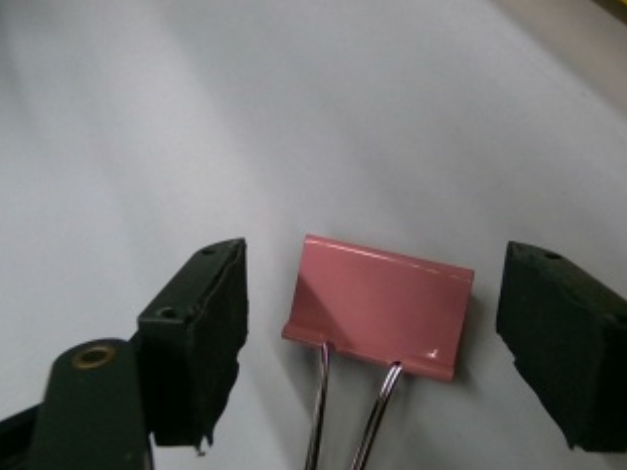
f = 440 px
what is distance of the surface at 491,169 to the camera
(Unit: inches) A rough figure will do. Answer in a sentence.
The surface at 491,169 sits 5 inches from the camera.

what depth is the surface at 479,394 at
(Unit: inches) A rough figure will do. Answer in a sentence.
The estimated depth of the surface at 479,394 from the camera is 4 inches.

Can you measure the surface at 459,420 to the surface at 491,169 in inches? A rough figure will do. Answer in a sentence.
Going straight from the surface at 459,420 to the surface at 491,169 covers 3 inches.

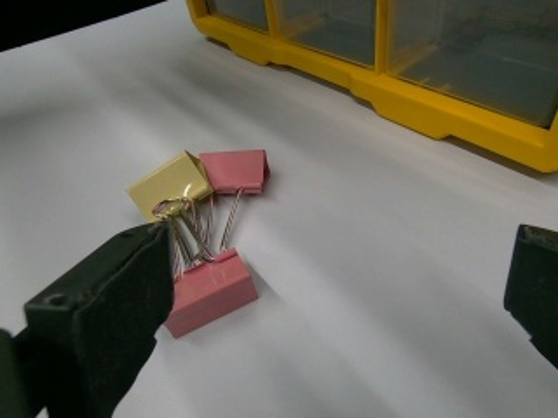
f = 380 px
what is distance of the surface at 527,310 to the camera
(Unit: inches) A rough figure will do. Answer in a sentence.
The surface at 527,310 sits 3 inches from the camera.

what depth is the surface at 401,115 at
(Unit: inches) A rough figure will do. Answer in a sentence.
The estimated depth of the surface at 401,115 from the camera is 10 inches.

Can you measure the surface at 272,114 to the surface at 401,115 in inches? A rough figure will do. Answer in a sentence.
Going straight from the surface at 272,114 to the surface at 401,115 covers 4 inches.

